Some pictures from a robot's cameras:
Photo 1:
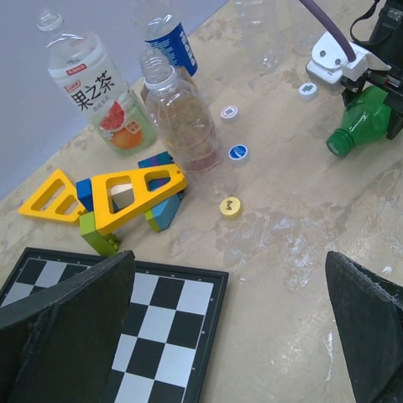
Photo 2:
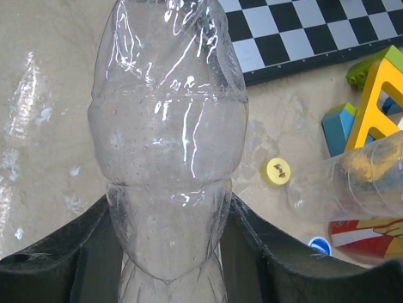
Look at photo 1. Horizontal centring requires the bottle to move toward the right.
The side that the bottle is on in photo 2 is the right.
